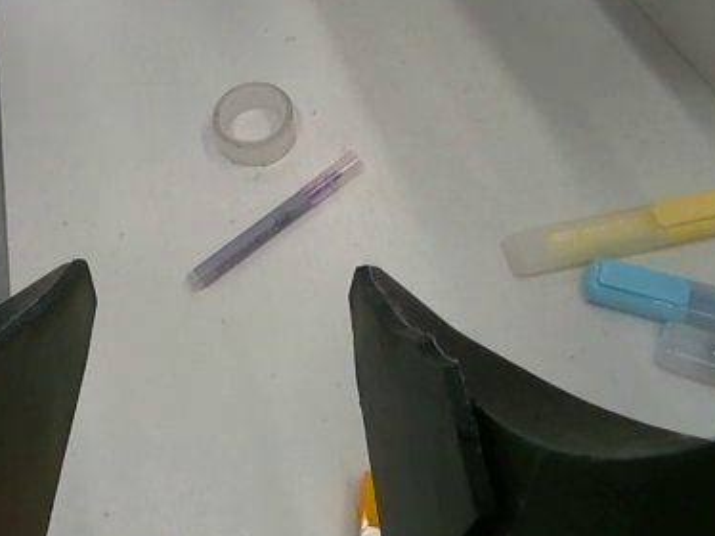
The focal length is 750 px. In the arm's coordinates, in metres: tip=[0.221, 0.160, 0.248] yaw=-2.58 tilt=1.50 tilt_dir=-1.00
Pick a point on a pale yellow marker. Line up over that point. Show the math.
Pale yellow marker: at (700, 217)
Going straight down, the gripper lands at: (302, 528)
Offset right in the image: about 0.207 m
Offset up in the image: about 0.138 m
Image right, in the arm's axes = (cos(yaw), sin(yaw)) = (cos(-2.58), sin(-2.58)) = (-0.846, -0.533)
Image up, in the arm's axes = (-sin(yaw), cos(yaw)) = (0.533, -0.846)
Move = offset right * image right + offset up * image up = 0.207 * (-0.846, -0.533) + 0.138 * (0.533, -0.846) = (-0.102, -0.227) m
New position = tip + move = (0.221, 0.160) + (-0.102, -0.227) = (0.119, -0.067) m
Length of the move = sqrt((-0.102)^2 + (-0.227)^2) = 0.249 m
Lined up already (within 0.02 m)? 0.249 >= 0.02, so no
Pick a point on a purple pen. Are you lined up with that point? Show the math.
Purple pen: at (348, 169)
Going straight down, the gripper lands at: (302, 528)
Offset right in the image: about 0.034 m
Offset up in the image: about 0.195 m
Image right, in the arm's axes = (cos(yaw), sin(yaw)) = (cos(-2.58), sin(-2.58)) = (-0.846, -0.533)
Image up, in the arm's axes = (-sin(yaw), cos(yaw)) = (0.533, -0.846)
Move = offset right * image right + offset up * image up = 0.034 * (-0.846, -0.533) + 0.195 * (0.533, -0.846) = (0.075, -0.183) m
New position = tip + move = (0.221, 0.160) + (0.075, -0.183) = (0.296, -0.023) m
Length of the move = sqrt(0.075^2 + (-0.183)^2) = 0.198 m
Lined up (within 0.02 m)? 0.198 >= 0.02, so no
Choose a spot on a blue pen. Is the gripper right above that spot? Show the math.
Blue pen: at (616, 284)
Going straight down, the gripper lands at: (302, 528)
Offset right in the image: about 0.158 m
Offset up in the image: about 0.104 m
Image right, in the arm's axes = (cos(yaw), sin(yaw)) = (cos(-2.58), sin(-2.58)) = (-0.846, -0.533)
Image up, in the arm's axes = (-sin(yaw), cos(yaw)) = (0.533, -0.846)
Move = offset right * image right + offset up * image up = 0.158 * (-0.846, -0.533) + 0.104 * (0.533, -0.846) = (-0.078, -0.172) m
New position = tip + move = (0.221, 0.160) + (-0.078, -0.172) = (0.143, -0.012) m
Length of the move = sqrt((-0.078)^2 + (-0.172)^2) = 0.189 m
Lined up (within 0.02 m)? 0.189 >= 0.02, so no
